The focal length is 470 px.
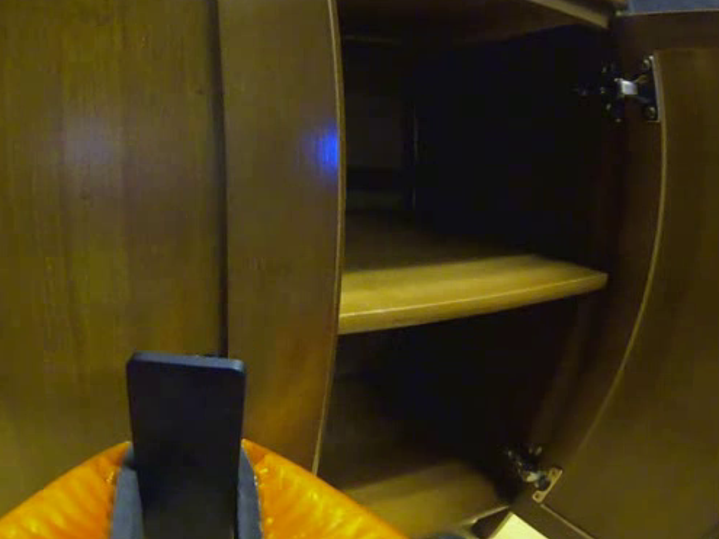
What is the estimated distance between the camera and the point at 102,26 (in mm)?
86

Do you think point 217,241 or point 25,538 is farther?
point 217,241

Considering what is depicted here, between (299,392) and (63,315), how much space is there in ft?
0.24

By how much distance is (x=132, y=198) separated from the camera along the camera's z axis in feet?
0.34

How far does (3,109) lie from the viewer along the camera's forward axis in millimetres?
86

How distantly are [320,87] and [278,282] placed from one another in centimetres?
5.6

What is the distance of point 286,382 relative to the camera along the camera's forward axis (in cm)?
12.8

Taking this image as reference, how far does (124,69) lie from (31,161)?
0.122ft

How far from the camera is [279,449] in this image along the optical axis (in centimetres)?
13.8

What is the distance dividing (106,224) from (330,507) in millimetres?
100

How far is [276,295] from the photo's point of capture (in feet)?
0.39

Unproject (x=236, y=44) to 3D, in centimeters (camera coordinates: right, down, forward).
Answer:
(-2.5, -6.0, 9.5)

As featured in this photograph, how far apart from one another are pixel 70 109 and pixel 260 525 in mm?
125

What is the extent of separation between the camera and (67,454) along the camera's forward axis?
4.92 inches

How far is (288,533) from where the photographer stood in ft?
0.30

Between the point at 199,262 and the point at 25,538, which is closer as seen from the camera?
the point at 25,538

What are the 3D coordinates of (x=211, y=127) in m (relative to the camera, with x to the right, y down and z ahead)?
(-0.034, -0.039, 0.102)

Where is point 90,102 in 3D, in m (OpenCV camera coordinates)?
(-0.063, -0.047, 0.093)

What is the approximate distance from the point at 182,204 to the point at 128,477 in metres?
0.08

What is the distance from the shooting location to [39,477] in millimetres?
127
